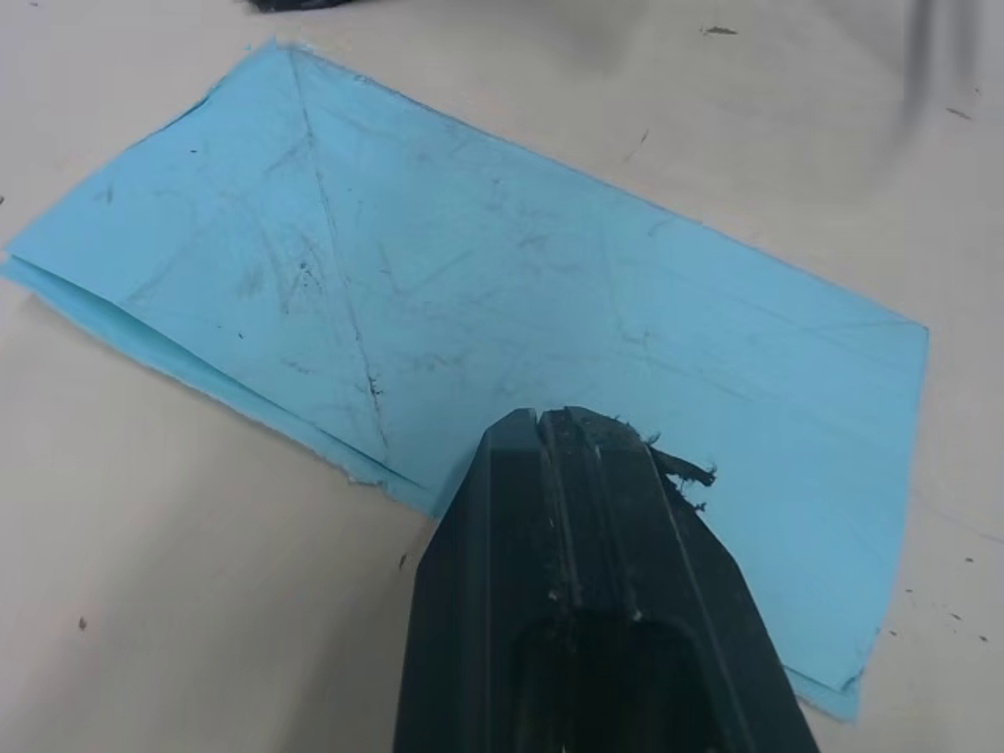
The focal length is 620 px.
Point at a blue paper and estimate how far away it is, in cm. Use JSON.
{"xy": [356, 267], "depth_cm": 10.9}
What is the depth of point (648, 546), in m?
0.06
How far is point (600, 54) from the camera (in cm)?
14.8
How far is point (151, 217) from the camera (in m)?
0.11
